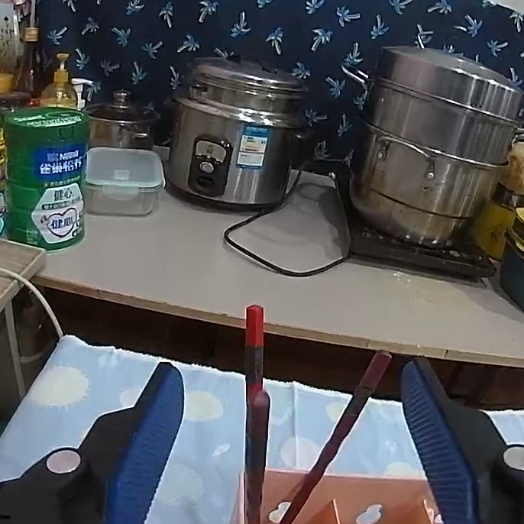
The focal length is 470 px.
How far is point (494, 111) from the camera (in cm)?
69.2
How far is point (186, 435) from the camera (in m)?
0.412
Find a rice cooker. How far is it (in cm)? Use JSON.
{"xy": [240, 122], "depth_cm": 78.4}
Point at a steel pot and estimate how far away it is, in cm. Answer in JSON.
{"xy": [121, 122], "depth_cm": 91.8}
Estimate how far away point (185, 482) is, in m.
0.363
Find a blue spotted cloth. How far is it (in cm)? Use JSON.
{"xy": [134, 8], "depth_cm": 95.7}
